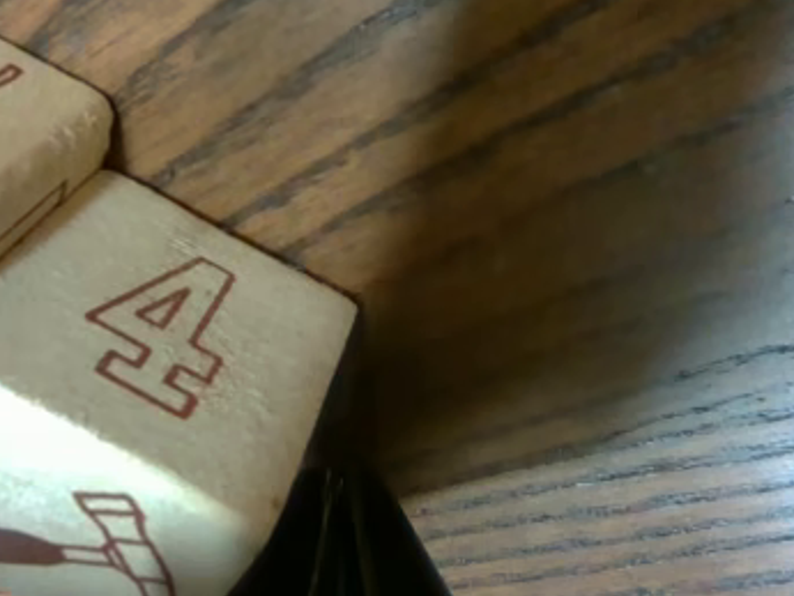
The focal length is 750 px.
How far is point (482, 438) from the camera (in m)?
0.09
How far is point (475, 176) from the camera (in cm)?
6.9
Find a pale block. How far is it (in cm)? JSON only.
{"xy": [116, 378], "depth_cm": 5.9}
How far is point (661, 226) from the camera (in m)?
0.07
